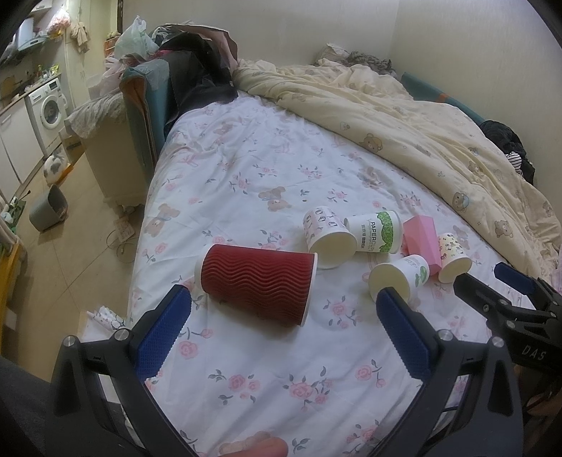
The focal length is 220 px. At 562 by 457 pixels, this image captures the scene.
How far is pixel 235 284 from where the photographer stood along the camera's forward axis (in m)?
0.220

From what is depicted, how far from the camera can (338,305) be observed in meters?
0.279

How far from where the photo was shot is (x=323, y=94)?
2.085ft

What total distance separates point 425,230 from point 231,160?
403 mm

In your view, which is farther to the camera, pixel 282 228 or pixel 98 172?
pixel 98 172

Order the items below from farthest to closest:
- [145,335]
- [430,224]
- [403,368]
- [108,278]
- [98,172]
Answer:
[108,278]
[98,172]
[430,224]
[403,368]
[145,335]

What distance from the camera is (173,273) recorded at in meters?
0.254

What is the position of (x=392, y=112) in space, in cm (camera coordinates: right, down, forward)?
(44.1, -45.8, 70.9)

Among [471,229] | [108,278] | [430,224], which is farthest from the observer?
[108,278]

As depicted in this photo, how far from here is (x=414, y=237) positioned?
33.1cm

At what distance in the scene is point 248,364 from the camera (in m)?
0.205

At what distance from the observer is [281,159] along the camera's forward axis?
0.479 m

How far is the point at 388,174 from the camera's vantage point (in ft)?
1.609

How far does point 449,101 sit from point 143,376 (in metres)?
1.525

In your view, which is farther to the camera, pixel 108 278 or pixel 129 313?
pixel 108 278

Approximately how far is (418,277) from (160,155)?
22.35 inches

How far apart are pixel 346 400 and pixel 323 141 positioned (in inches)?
22.72

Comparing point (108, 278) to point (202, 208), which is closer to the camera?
point (202, 208)

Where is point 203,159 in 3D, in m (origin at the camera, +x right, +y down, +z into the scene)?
(-0.164, -0.147, 0.434)

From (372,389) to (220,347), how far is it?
7.35 inches

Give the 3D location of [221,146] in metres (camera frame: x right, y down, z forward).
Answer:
(-0.139, -0.190, 0.475)

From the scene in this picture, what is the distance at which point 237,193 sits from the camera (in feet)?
1.273

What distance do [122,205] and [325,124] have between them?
0.944m
